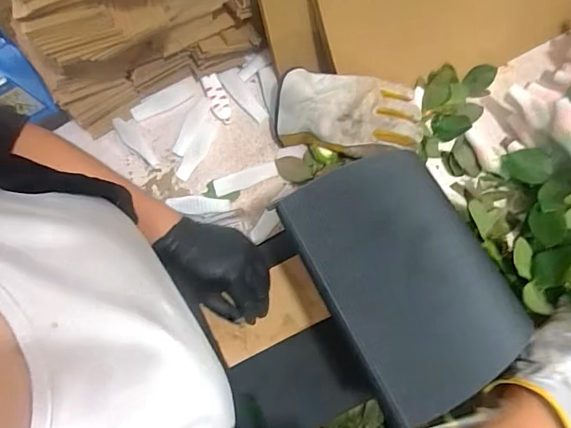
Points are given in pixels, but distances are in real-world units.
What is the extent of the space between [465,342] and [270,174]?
1.114 ft

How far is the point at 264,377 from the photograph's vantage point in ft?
1.61

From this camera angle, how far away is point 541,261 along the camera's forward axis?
1.708 feet

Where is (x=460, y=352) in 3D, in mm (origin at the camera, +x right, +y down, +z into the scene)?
(140, 111, 337)

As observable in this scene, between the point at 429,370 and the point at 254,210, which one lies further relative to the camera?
the point at 254,210

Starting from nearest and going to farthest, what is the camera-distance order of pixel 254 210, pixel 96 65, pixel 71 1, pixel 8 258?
1. pixel 8 258
2. pixel 71 1
3. pixel 96 65
4. pixel 254 210

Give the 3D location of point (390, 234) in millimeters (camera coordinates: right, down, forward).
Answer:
(90, 18, 360)

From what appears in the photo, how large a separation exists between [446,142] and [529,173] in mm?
114

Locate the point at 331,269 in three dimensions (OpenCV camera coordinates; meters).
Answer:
(0.039, 0.047, 0.364)

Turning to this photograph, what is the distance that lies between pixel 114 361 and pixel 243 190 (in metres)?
0.36

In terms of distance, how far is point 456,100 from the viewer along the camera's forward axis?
0.59 metres

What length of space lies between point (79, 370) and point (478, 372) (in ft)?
0.93

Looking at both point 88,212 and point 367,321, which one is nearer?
point 88,212

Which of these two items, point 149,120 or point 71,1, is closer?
point 71,1

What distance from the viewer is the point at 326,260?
36.5 cm

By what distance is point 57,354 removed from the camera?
0.23 meters

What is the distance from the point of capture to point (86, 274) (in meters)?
0.26

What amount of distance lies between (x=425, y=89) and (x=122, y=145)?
437 mm

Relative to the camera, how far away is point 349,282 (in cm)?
36.0

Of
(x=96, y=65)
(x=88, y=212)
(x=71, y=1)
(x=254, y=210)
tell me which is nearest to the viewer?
(x=88, y=212)

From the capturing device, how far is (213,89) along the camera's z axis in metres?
0.61

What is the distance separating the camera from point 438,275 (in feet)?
1.17

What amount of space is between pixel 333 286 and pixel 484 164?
1.100 ft
